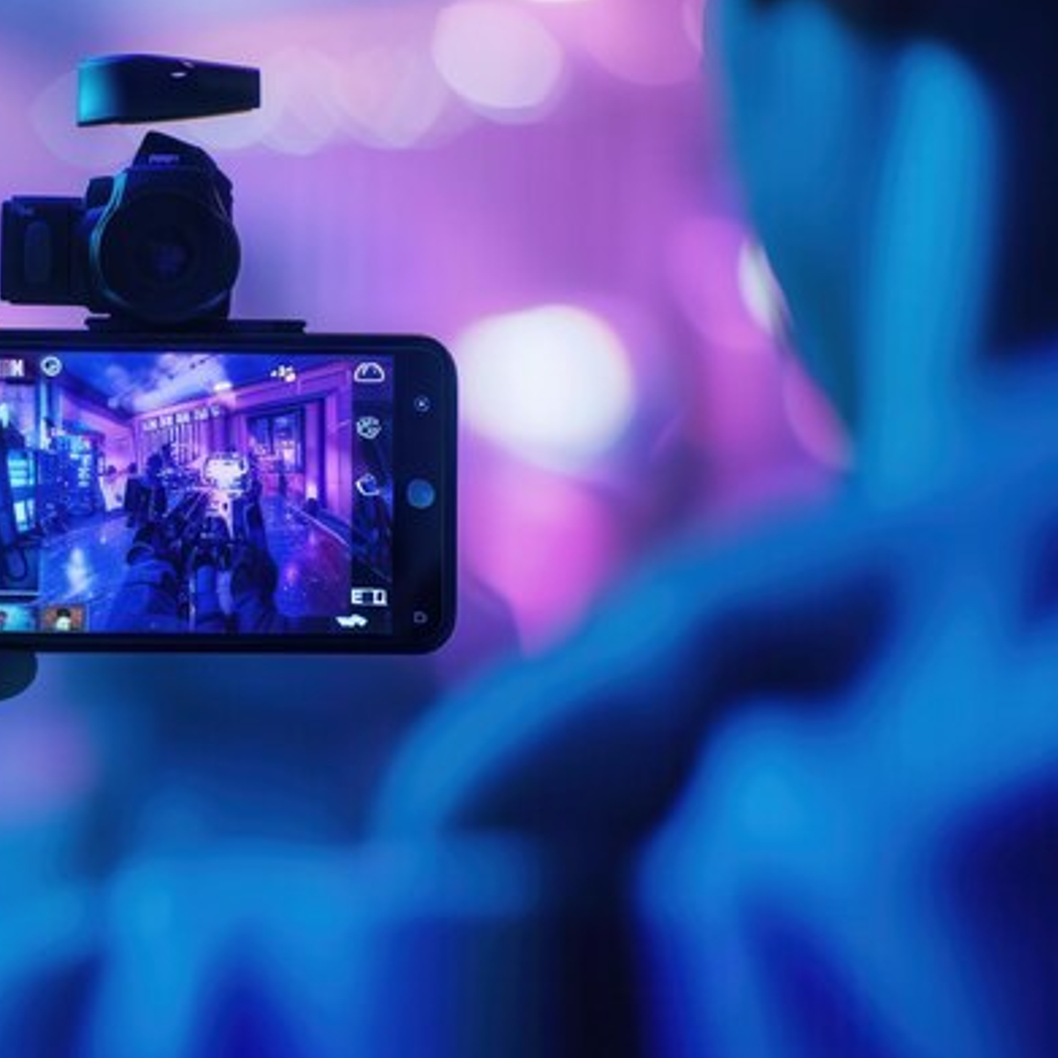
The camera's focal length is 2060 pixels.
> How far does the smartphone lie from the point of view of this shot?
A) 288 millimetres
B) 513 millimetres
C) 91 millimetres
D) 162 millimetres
B) 513 millimetres
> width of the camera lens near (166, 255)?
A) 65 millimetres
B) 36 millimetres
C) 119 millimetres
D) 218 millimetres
B) 36 millimetres
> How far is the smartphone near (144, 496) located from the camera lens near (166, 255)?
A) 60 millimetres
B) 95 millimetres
A) 60 millimetres
